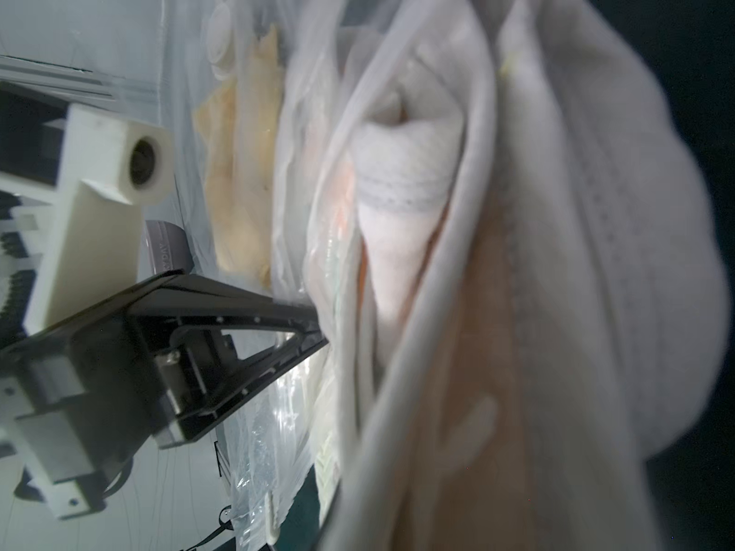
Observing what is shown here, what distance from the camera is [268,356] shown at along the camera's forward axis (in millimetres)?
160

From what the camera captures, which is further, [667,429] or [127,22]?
[127,22]

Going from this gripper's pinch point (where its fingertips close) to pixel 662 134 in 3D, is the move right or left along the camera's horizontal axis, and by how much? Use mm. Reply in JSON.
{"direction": "right", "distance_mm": 55}

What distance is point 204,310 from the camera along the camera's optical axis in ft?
0.460

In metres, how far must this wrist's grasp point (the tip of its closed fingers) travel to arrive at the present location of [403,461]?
0.030

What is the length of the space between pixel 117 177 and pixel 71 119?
0.028 metres

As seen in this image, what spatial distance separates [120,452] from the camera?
0.414ft

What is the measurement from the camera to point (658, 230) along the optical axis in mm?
61

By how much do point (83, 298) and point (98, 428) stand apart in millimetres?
46

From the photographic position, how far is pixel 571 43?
6.3 centimetres

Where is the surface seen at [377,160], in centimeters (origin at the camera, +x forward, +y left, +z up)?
(6.5, -0.2, 2.3)

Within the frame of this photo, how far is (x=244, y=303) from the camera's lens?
149mm

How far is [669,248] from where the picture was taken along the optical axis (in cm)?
6.1

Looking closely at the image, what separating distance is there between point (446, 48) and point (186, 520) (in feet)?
2.941

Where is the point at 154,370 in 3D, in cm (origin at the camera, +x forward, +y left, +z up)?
(13.6, 9.1, -3.8)

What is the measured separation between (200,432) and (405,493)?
0.367ft

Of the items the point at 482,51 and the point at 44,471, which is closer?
the point at 482,51

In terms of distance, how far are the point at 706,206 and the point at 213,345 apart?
0.564ft

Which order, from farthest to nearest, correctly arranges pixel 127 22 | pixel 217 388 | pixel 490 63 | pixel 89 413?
1. pixel 127 22
2. pixel 217 388
3. pixel 89 413
4. pixel 490 63

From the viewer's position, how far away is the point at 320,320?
0.496ft

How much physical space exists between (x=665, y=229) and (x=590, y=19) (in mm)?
42

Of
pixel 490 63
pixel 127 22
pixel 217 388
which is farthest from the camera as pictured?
pixel 127 22

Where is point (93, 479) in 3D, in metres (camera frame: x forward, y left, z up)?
(0.119, 0.102, -0.071)

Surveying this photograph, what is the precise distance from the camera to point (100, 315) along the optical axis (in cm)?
12.0

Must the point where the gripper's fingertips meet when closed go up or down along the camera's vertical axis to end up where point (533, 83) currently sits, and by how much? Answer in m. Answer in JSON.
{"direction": "up", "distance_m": 0.086}

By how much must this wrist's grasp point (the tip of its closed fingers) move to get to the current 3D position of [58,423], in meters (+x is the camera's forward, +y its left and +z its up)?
(0.016, 0.111, 0.002)

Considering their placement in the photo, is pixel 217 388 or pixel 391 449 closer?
pixel 391 449
